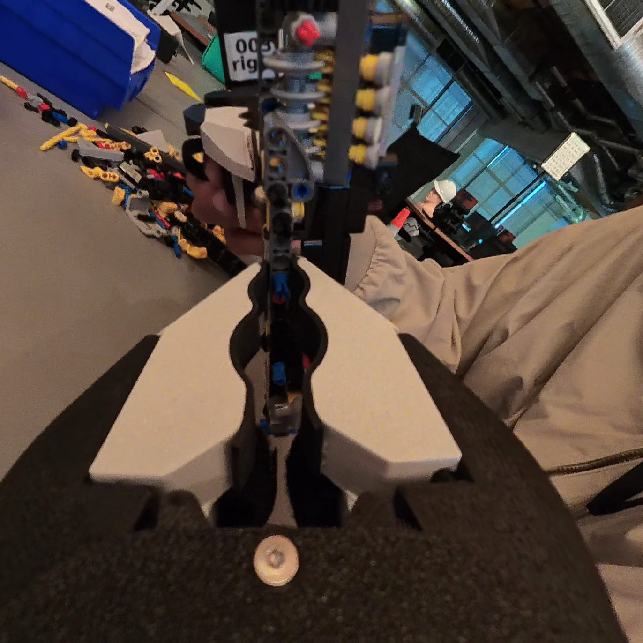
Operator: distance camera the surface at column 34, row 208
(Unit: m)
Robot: 0.244
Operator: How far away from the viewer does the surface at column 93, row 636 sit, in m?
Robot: 0.043
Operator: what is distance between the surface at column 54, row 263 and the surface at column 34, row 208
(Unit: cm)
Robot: 5.6
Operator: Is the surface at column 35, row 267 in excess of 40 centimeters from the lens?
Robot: nope
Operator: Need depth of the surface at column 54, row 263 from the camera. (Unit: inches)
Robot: 8.9
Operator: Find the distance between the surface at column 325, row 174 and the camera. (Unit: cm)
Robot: 11.6
